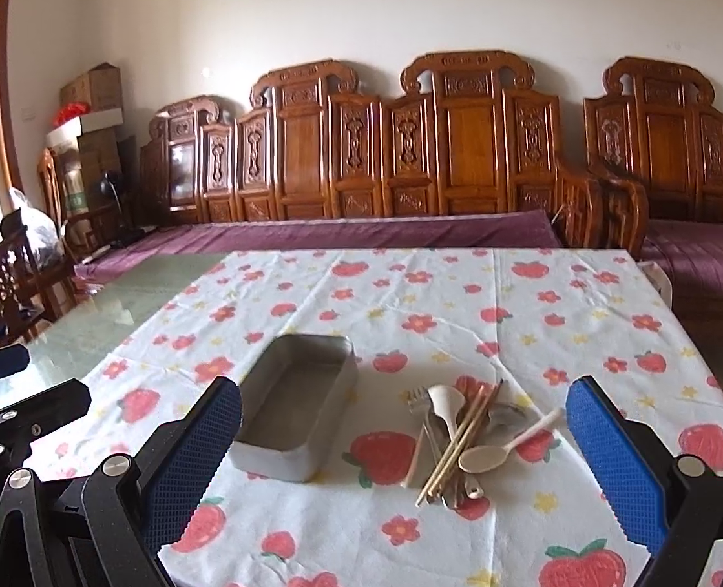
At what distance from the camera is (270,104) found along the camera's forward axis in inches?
62.94

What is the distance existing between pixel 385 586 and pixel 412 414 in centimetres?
22.2

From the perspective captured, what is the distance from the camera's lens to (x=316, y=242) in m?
1.391

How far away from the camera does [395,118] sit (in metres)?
1.459

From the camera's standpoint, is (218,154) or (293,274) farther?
(218,154)

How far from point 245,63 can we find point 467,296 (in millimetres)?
1583

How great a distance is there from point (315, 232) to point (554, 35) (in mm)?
1223

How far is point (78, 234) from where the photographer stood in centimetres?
158.3

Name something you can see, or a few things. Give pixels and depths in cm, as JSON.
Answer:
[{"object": "fork", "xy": [420, 404], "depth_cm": 47.9}]

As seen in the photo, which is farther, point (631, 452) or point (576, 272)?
point (576, 272)

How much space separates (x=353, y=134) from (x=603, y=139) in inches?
39.20

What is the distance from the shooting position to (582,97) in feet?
4.055

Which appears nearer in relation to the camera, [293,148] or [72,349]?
[72,349]

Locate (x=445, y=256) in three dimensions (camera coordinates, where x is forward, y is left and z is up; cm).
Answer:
(86.3, -18.5, 8.2)

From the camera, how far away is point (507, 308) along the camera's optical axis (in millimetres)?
642

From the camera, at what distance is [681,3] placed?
2.858 ft

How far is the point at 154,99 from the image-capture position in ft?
5.925

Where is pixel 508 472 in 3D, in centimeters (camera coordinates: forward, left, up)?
(36.3, -14.7, -18.8)
